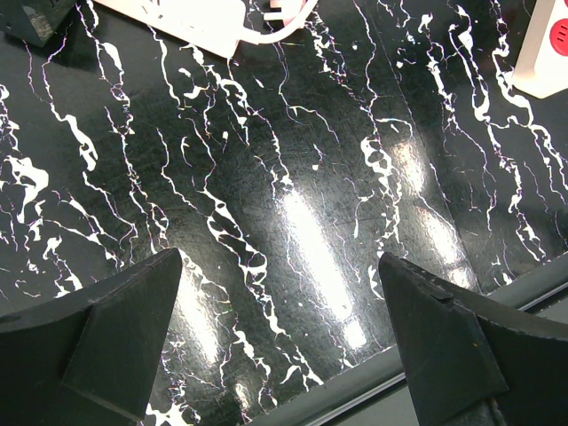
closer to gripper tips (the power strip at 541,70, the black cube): The black cube
